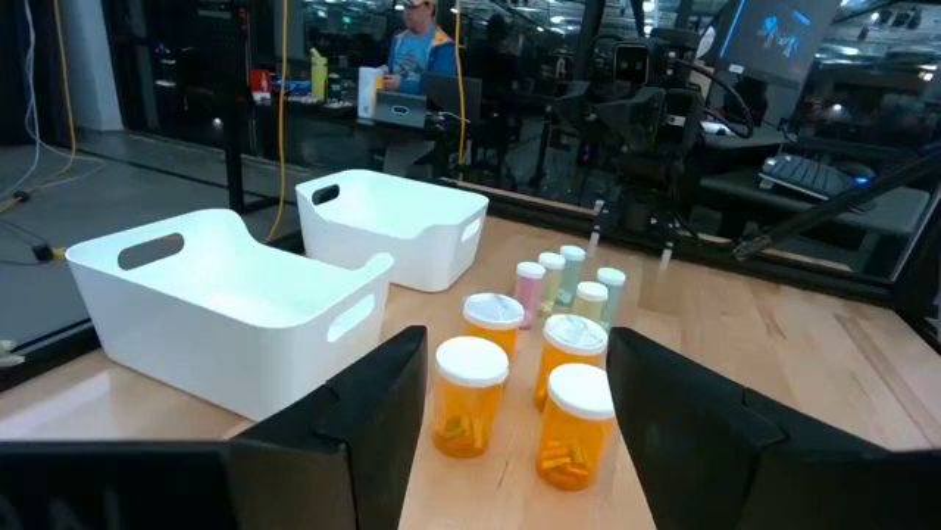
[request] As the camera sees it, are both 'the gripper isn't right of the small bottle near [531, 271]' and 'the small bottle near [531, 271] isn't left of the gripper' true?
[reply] Yes
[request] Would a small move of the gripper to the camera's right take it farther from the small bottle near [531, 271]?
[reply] No
